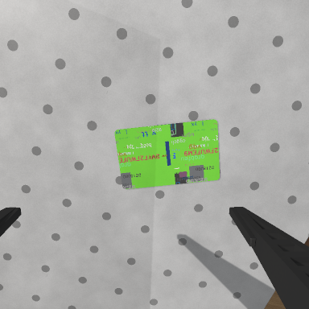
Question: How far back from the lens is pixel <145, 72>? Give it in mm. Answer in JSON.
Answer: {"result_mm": 215}

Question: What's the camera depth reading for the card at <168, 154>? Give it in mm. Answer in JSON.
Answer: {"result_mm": 232}

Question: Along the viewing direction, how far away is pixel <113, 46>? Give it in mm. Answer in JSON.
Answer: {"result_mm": 209}

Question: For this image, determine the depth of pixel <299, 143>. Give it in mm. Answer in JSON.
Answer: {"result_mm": 232}

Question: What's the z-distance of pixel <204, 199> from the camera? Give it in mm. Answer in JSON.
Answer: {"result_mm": 246}

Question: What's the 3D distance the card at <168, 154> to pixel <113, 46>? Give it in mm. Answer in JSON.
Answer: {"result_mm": 96}

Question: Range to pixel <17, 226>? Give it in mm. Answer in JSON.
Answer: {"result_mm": 251}

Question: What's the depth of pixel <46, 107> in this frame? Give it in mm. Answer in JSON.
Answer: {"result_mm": 221}

